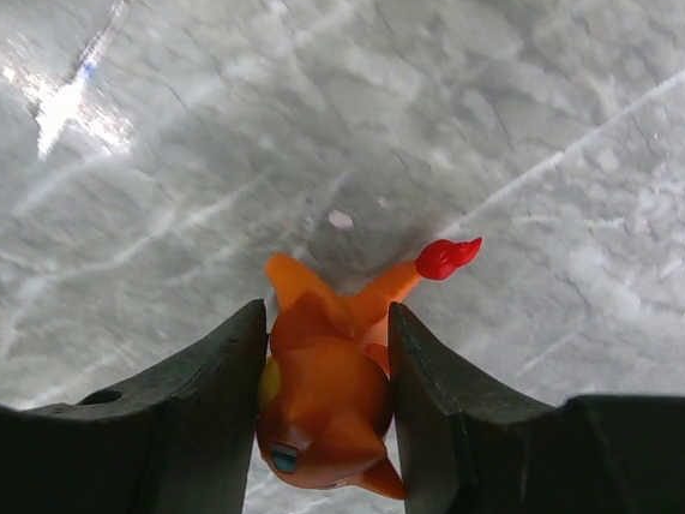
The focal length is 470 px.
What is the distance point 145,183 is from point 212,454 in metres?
0.09

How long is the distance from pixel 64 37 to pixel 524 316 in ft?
0.59

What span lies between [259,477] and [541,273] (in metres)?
0.14

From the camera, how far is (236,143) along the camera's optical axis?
142 mm

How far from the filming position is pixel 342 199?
15.5cm

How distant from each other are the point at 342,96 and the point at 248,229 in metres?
0.05

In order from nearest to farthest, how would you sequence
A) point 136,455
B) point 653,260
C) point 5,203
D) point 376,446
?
point 136,455
point 376,446
point 5,203
point 653,260

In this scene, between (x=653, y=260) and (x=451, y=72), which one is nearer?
(x=451, y=72)

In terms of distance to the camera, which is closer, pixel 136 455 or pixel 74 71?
pixel 136 455

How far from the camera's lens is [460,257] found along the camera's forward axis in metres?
0.16

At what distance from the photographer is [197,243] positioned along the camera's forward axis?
0.498 ft

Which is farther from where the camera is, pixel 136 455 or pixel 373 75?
pixel 373 75

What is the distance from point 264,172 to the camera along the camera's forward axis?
0.481 ft

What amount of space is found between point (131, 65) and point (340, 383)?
0.10 m

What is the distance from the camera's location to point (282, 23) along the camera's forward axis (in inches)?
5.16

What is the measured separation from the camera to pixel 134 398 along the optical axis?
75 mm

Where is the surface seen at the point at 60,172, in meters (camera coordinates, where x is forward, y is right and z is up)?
(0.136, -0.082, 0.025)

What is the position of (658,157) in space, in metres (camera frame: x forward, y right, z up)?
(0.170, 0.115, 0.036)

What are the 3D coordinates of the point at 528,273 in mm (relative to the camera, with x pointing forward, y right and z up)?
(180, 71, -6)

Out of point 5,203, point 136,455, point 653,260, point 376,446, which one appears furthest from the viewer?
point 653,260

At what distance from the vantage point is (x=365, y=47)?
0.451ft

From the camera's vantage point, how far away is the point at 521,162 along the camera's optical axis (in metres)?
0.16

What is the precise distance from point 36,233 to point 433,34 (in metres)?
0.13
